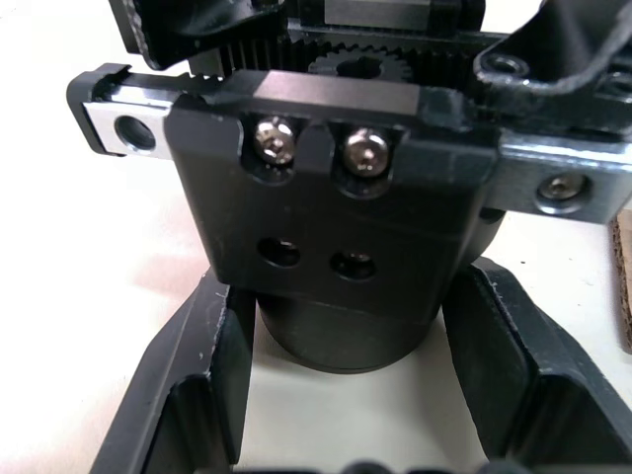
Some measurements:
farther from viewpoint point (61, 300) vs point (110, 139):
point (61, 300)
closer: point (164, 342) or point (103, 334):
point (164, 342)
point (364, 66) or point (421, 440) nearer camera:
point (364, 66)
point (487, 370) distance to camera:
67 mm
